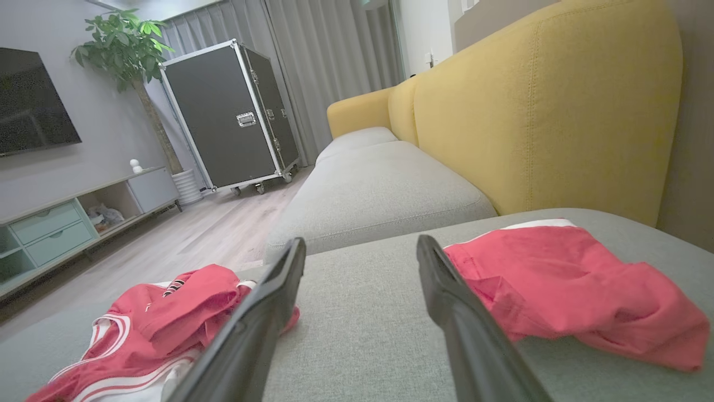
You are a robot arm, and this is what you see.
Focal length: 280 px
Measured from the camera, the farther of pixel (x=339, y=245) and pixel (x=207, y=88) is pixel (x=207, y=88).
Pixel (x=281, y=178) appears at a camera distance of 3.13 m.
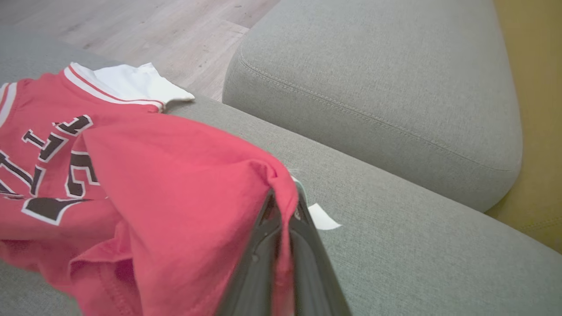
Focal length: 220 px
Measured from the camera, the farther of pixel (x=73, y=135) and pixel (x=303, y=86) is pixel (x=303, y=86).
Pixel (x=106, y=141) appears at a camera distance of 0.14 m.
